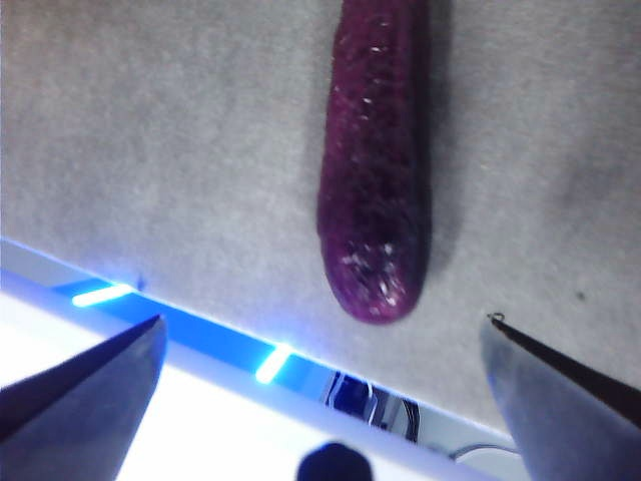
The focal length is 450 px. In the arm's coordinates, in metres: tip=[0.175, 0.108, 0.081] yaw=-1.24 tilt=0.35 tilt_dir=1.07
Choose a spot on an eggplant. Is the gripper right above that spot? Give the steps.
Eggplant: pixel (377, 160)
Going straight down, the gripper lands at: (352, 295)
Error right in the image: about 0.008 m
Error up in the image: about 0.051 m
Image right, in the arm's axes = (cos(yaw), sin(yaw)) = (cos(-1.24), sin(-1.24)) = (0.325, -0.946)
Image up, in the arm's axes = (-sin(yaw), cos(yaw)) = (0.946, 0.325)
Move = error right * image right + error up * image up = 0.008 * (0.325, -0.946) + 0.051 * (0.946, 0.325) = (0.051, 0.009) m
Target = tip + move = (0.175, 0.108) + (0.051, 0.009) = (0.226, 0.117) m
Length of the move = sqrt(0.051^2 + 0.009^2) = 0.052 m
Lined up (within 0.02 m)? 0.052 >= 0.02, so no
